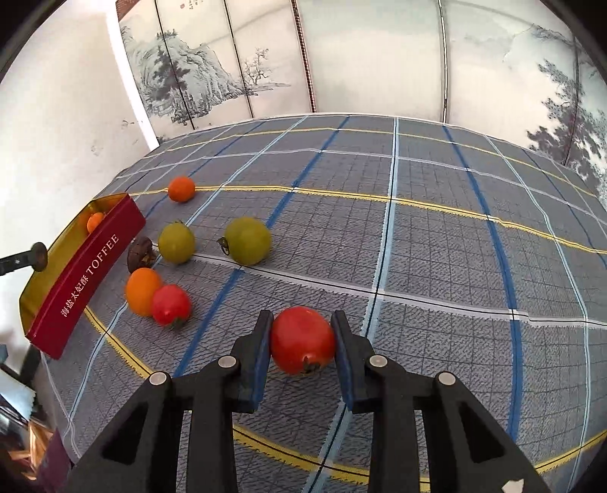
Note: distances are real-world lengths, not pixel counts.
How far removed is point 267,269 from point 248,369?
10.5 cm

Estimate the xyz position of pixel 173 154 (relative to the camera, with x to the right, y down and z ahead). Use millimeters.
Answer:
(-320, -260, 481)

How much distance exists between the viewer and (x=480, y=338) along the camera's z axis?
0.11 metres

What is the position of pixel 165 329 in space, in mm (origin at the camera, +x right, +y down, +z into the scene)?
(-102, 54, 148)

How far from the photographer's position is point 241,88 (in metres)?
0.97

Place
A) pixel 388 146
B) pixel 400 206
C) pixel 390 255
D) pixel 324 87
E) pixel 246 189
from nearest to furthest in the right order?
1. pixel 390 255
2. pixel 400 206
3. pixel 246 189
4. pixel 388 146
5. pixel 324 87

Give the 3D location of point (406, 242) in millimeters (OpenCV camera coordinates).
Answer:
(82, -12, 171)

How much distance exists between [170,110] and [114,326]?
65.83 inches

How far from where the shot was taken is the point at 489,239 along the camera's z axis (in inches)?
6.17

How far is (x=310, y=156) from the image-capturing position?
30.3cm

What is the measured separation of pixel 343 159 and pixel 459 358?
26.1 cm

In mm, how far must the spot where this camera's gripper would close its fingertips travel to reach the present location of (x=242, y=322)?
43

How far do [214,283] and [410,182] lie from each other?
0.22 meters

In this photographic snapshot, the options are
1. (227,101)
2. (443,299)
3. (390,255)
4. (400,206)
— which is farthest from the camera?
(227,101)

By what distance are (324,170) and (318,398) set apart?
241mm

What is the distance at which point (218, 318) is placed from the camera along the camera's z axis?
151mm

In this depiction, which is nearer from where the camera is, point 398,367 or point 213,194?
point 398,367

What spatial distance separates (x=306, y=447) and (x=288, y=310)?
7.4 cm

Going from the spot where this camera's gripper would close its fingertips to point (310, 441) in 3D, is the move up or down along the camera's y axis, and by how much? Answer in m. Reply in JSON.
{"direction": "down", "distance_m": 0.056}

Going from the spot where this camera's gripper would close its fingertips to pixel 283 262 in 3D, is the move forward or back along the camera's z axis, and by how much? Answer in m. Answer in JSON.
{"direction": "forward", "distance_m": 0.047}

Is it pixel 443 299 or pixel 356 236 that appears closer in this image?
pixel 443 299

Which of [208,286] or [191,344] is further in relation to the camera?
[208,286]

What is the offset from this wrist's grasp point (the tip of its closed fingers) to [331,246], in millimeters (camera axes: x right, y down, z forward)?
(22, -45, 51)

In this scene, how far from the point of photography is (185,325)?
14.9 cm

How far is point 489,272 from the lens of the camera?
137 mm

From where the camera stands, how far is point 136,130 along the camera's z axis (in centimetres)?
132.4

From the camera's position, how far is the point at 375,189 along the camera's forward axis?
22.5 cm
